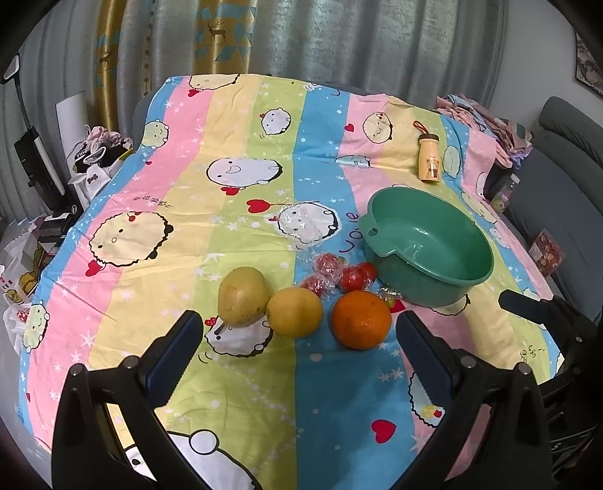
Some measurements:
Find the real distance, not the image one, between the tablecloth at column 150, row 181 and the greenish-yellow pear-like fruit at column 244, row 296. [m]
0.379
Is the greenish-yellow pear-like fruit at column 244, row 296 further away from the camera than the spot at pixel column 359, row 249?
No.
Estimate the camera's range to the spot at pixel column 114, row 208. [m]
0.324
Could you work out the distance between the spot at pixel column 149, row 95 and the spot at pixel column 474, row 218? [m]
0.988
